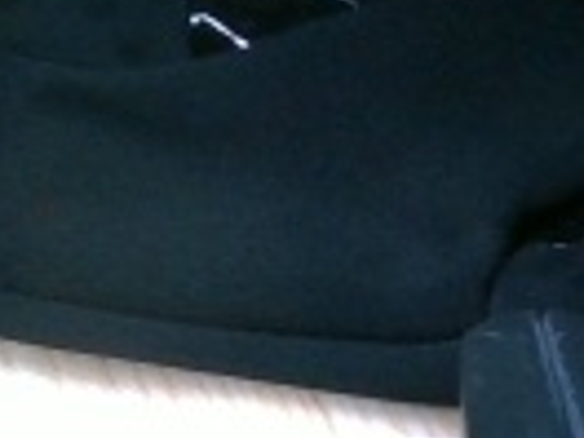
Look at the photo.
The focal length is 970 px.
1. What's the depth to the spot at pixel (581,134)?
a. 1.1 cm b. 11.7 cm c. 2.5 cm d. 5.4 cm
b.
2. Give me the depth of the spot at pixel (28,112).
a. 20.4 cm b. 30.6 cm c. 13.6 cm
c.
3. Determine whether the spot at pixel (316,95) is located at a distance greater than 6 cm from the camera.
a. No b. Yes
b.
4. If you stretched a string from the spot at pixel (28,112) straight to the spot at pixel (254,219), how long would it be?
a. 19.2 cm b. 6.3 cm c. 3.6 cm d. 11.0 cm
c.
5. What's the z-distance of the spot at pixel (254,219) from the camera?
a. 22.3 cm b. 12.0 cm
b.
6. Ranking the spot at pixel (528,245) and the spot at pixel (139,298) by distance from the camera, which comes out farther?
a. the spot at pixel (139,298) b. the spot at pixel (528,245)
a.
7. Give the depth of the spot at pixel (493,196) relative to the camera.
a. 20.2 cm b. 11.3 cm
b.
